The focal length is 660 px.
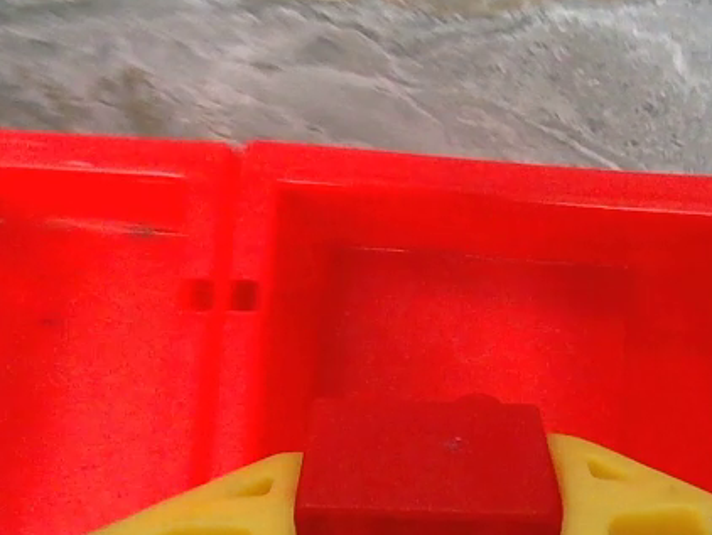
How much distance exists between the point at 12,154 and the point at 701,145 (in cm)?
20.5

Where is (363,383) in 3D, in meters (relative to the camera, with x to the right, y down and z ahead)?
(0.003, 0.037, 0.214)

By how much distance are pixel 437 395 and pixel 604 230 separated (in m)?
0.080

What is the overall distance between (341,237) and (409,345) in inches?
1.68

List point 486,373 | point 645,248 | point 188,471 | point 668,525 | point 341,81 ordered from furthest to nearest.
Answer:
point 341,81 → point 486,373 → point 645,248 → point 188,471 → point 668,525

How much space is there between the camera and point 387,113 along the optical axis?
228mm

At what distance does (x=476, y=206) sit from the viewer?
150 millimetres

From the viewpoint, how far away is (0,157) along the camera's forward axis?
0.507ft

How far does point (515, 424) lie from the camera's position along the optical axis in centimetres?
8.0

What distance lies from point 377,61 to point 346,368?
0.351 feet

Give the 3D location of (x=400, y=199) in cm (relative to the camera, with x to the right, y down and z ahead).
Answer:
(1.0, -1.5, 15.0)

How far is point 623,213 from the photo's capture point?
142mm

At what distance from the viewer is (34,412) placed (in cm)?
22.6

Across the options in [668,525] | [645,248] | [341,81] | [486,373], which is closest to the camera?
[668,525]

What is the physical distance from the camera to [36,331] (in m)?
0.230

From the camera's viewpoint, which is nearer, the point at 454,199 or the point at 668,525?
the point at 668,525

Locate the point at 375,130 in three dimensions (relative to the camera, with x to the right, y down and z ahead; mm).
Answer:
(7, -48, 228)

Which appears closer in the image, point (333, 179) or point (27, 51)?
point (333, 179)

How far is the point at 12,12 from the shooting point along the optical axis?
0.249 m

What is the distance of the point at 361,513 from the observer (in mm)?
72

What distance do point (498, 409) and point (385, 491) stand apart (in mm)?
18
